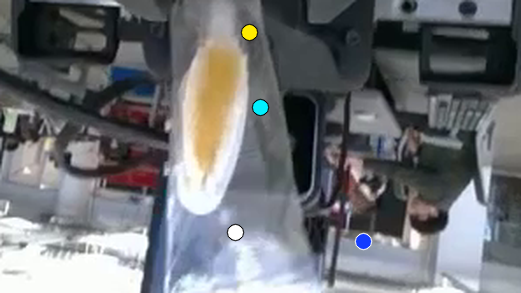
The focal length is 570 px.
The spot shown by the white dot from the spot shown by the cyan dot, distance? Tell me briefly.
approx 2.4 centimeters
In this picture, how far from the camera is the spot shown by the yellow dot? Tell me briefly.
Around 11.4 centimeters.
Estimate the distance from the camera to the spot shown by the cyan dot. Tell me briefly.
About 11.2 centimeters from the camera.
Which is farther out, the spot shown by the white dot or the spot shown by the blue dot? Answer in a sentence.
The spot shown by the blue dot is the more distant one.
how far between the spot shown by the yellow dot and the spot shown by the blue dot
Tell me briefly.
About 501.9 centimeters, straight-line.
